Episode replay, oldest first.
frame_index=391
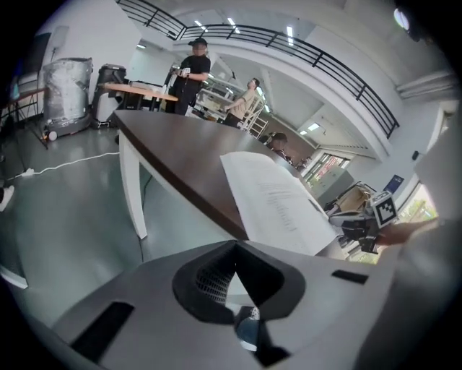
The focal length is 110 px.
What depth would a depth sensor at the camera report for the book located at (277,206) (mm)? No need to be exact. About 165 millimetres.
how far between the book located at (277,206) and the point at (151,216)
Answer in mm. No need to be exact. About 962 millimetres.
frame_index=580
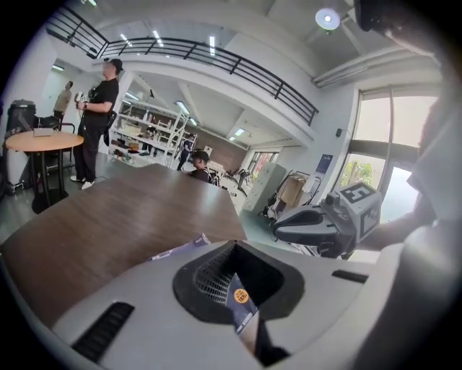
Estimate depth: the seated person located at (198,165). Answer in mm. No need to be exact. About 1428 millimetres.
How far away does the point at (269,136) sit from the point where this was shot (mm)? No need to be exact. About 4083 millimetres.
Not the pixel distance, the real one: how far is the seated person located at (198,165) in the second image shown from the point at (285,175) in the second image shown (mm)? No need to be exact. About 2723 millimetres.
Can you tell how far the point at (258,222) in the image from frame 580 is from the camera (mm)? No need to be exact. About 2869 millimetres.
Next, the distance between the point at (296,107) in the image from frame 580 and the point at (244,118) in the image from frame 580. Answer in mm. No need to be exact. About 1704 millimetres.
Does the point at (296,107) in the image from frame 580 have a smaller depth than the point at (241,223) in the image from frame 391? Nope.
